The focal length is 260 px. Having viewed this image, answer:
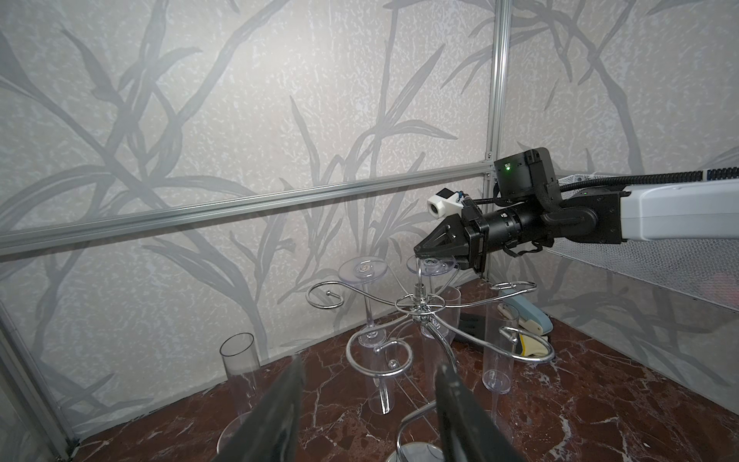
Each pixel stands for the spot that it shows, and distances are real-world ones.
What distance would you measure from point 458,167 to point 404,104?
263 millimetres

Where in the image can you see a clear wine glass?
[432,266]

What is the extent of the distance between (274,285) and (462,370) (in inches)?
19.53

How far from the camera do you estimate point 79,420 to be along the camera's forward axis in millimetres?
539

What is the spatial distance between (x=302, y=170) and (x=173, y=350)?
1.606ft

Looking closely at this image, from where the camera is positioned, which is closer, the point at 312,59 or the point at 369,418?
the point at 369,418

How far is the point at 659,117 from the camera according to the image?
0.54 m

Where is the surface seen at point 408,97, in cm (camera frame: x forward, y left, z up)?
(71.8, -11.1, 34.3)

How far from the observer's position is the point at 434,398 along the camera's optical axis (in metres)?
0.54

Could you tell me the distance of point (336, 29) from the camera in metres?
0.59

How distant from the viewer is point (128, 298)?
20.97 inches

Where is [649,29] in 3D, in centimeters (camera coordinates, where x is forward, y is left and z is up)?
(53.3, -57.9, 38.7)

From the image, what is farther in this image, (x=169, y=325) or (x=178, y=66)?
(x=169, y=325)

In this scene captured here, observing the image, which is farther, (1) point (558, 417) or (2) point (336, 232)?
(2) point (336, 232)

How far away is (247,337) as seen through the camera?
391mm

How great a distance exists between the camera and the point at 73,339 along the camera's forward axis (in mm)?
506

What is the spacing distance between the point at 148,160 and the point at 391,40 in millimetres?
602

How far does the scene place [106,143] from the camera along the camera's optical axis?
46.5 centimetres
